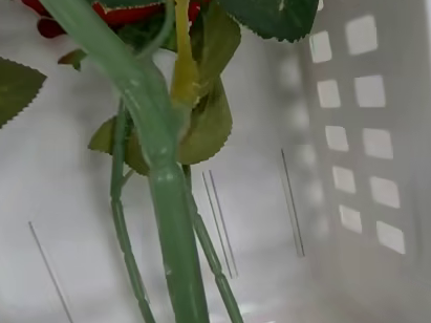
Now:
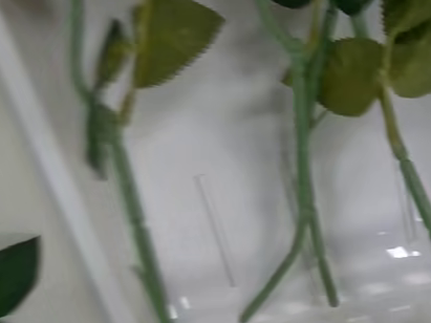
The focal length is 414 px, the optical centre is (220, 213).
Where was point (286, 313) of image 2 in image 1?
out of view
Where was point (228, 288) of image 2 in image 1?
out of view
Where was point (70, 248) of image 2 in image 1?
out of view
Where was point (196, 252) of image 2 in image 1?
[33, 295]
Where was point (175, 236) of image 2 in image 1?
[11, 280]
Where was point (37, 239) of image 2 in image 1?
out of view
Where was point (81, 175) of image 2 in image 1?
out of view
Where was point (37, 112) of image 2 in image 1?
out of view
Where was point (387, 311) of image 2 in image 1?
out of view
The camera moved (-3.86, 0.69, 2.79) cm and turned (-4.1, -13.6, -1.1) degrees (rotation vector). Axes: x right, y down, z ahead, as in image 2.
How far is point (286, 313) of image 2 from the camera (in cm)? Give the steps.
Same point in image 1: out of view, so can't triangulate
Depth ≈ 25.4 cm
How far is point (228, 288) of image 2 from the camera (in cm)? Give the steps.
Same point in image 1: out of view, so can't triangulate
Depth ≈ 25.4 cm
